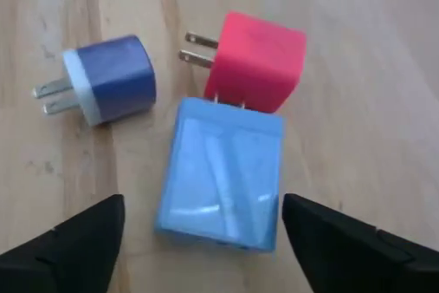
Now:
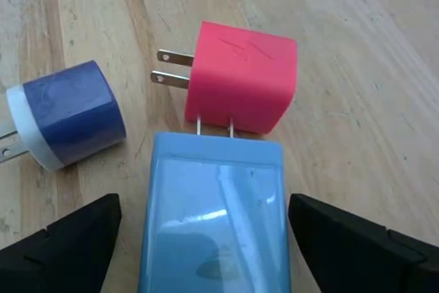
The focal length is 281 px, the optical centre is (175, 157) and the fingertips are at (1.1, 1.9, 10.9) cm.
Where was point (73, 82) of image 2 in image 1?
[119, 50]
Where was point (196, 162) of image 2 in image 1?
[212, 124]
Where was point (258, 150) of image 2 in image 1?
[264, 120]
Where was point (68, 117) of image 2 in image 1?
[115, 79]
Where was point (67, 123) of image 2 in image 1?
[113, 84]
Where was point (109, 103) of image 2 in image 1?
[148, 71]
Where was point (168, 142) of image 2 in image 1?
[191, 106]
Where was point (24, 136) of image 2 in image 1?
[78, 91]
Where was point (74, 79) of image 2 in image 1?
[119, 48]
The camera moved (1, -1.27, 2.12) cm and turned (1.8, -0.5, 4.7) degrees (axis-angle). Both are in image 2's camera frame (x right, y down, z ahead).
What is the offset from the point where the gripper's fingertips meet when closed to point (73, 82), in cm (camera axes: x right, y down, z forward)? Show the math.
Match in image 1: (119, 50)
Lens distortion: small
Corrected for the turn = (119, 50) rotated by (-1.8, 0.5, -4.7) degrees = (114, 65)
Disparity in x = 114 - 73 = 41 px
Pixels from centre = 114 - 175 = -61 px
Depth = (focal length × move right - pixels from centre × move ahead) / disparity = (281 × 1 - (-61) × 2.12) / 41 = (281 - (-129.32)) / 41 = 410.32 / 41 = 10.0 cm
Right of the camera = (x - centre x) × depth / focal length = (73 - 175) × 10.0 / 281 = -3.6 cm
Down from the camera = (y - centre y) × depth / focal length = (82 - 157) × 10.0 / 281 = -2.7 cm
Offset = (right, down, depth) - fingertips = (-3.6, -2.7, 10.0) - (1.1, 1.9, 10.9) = (-4.7, -4.6, -0.9) cm
If I closed now, would that point be between the fingertips? no
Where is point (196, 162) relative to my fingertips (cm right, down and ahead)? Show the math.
Match in image 1: (212, 124)
Lens distortion: small
Corrected for the turn = (212, 124) rotated by (-1.8, 0.5, -4.7) degrees = (212, 130)
Disparity in y = 130 - 162 = -32 px
Pixels from centre = 130 - 157 = -27 px
Depth = (focal length × move down - pixels from centre × move ahead) / disparity = (281 × (-1.27) - (-27) × 2.12) / (-32) = (-356.87 - (-57.24)) / (-32) = -299.63 / (-32) = 9.4 cm
Right of the camera = (x - centre x) × depth / focal length = (196 - 175) × 9.4 / 281 = 0.7 cm
Down from the camera = (y - centre y) × depth / focal length = (162 - 157) × 9.4 / 281 = 0.2 cm
Offset = (right, down, depth) - fingertips = (0.7, 0.2, 9.4) - (1.1, 1.9, 10.9) = (-0.4, -1.7, -1.5) cm
If I closed now, would that point be between the fingertips? no
